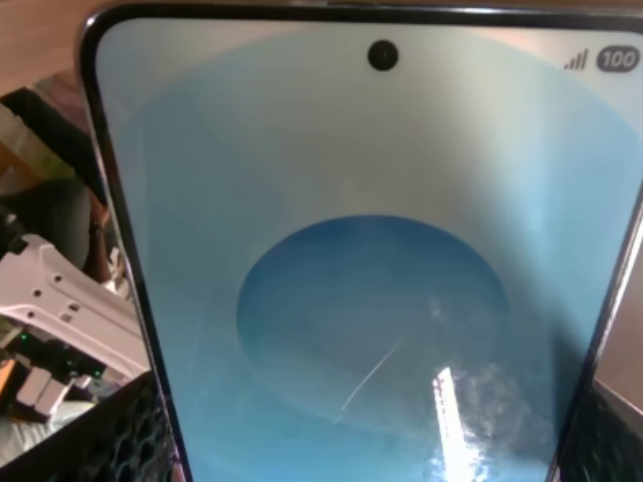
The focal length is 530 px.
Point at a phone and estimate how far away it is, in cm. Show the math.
Position in the image: (386, 162)
Endpoints: (124, 252), (634, 252)
Size in pixels = 634 − 124 = 510 px
True size ≈ 7.1 cm
Depth = focal length × true size / size in pixels = 530 × 7.1 / 510 = 7.4 cm
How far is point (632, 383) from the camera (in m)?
2.643
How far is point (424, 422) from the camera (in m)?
0.087
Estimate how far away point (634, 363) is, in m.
2.636
